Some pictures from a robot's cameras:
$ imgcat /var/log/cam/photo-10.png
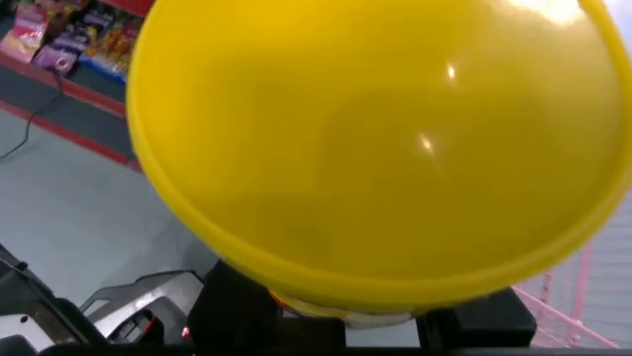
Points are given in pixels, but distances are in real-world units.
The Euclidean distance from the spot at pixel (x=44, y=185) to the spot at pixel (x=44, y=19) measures 0.6 m.
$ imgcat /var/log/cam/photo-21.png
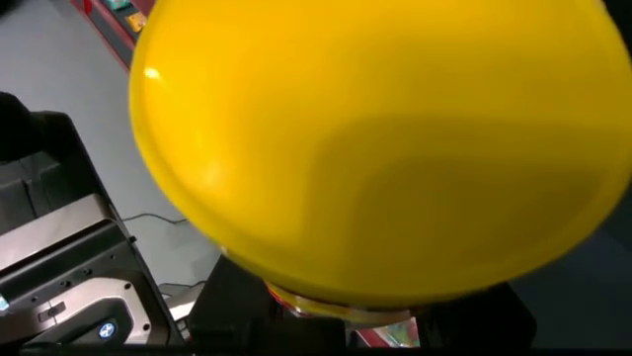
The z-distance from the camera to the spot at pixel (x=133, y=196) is 1.4 m.
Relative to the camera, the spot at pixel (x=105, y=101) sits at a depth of 1.6 m.
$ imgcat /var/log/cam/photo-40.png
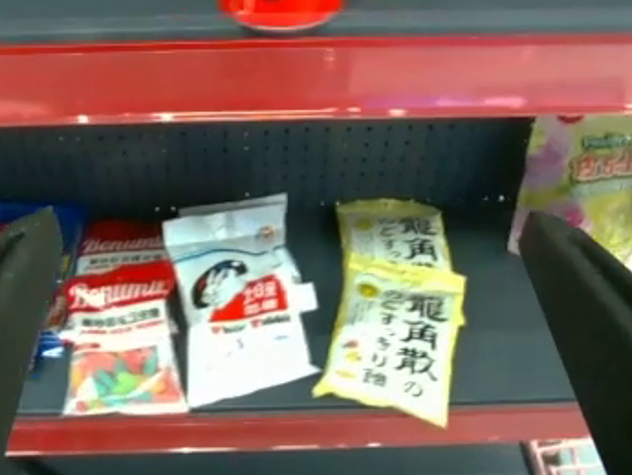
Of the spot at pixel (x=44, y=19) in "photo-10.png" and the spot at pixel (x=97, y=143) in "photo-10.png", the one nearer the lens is the spot at pixel (x=44, y=19) in "photo-10.png".
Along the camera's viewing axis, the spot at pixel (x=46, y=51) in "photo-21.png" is 1.7 m out.
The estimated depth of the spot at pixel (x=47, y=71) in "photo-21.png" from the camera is 1.6 m.
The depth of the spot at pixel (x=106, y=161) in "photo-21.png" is 1.4 m.
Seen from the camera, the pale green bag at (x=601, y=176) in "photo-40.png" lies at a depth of 0.7 m.
